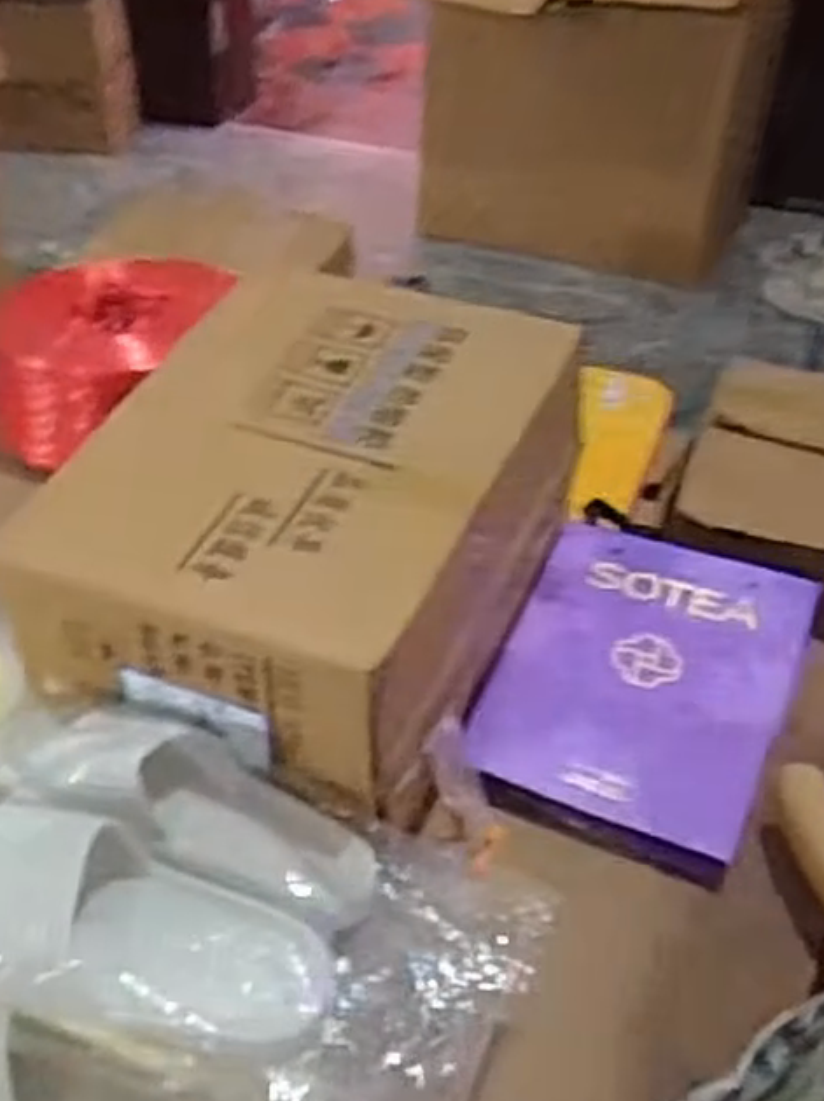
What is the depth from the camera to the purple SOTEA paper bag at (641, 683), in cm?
96.9
